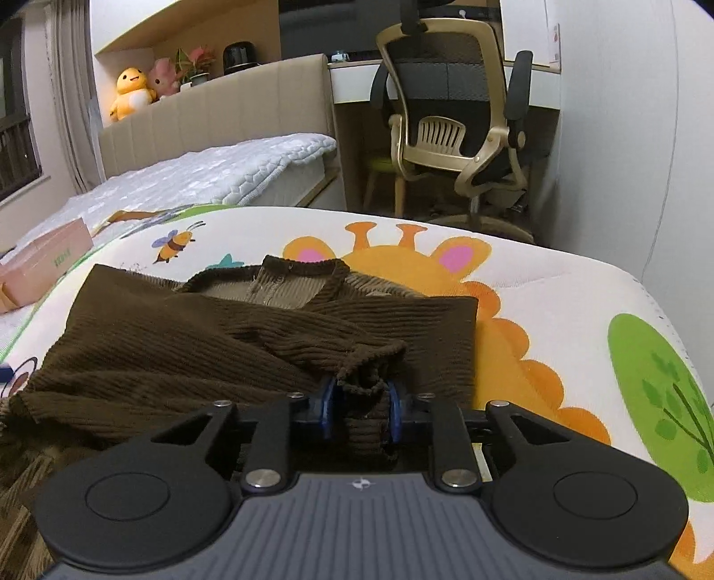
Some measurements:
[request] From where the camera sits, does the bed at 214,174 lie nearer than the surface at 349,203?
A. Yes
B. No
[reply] A
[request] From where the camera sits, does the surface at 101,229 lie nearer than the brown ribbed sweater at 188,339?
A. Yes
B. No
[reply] B
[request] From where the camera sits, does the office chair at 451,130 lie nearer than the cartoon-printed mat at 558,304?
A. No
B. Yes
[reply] A
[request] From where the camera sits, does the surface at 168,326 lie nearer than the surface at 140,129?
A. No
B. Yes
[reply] B
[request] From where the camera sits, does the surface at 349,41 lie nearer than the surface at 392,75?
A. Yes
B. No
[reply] B
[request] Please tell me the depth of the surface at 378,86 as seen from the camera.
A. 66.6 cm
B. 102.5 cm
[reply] B
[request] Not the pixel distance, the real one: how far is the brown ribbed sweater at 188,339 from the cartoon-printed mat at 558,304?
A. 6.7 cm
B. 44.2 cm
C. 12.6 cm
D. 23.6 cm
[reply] D
